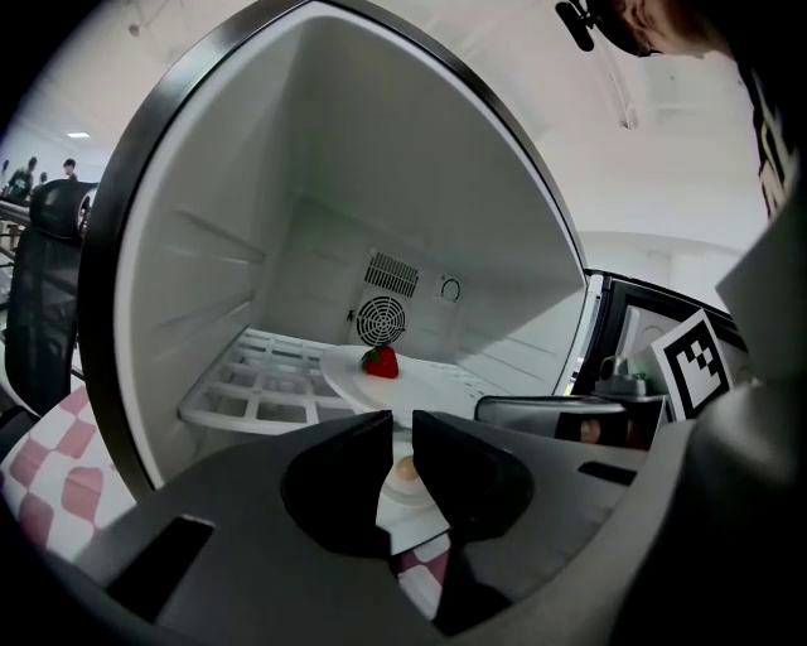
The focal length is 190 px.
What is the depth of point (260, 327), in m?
0.21
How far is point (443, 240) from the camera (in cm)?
24.1
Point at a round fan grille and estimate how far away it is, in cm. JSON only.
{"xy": [382, 317], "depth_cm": 28.0}
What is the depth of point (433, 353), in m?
0.37
